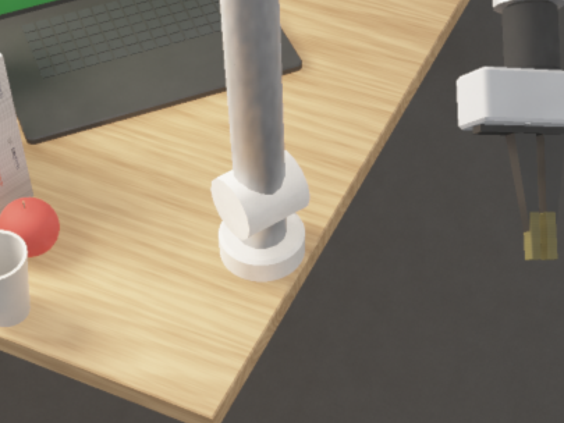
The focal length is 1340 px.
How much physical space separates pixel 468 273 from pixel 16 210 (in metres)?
1.224

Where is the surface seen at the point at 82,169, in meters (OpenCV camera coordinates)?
(-0.234, -0.050, 1.567)

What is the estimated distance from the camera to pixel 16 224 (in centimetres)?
143.1

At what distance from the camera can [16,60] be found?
168.5 cm

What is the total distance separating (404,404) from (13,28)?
969 millimetres

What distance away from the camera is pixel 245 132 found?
1.310m

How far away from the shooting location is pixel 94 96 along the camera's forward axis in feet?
5.365

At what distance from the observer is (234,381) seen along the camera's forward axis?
1.356m

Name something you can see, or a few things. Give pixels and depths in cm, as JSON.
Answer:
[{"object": "laptop", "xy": [100, 18], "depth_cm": 173.7}]

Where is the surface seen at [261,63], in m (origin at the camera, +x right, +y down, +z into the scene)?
(-0.020, -0.138, 1.248)

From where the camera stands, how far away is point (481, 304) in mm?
2430

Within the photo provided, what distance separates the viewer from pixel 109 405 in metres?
2.287

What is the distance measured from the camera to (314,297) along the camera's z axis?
8.027 ft
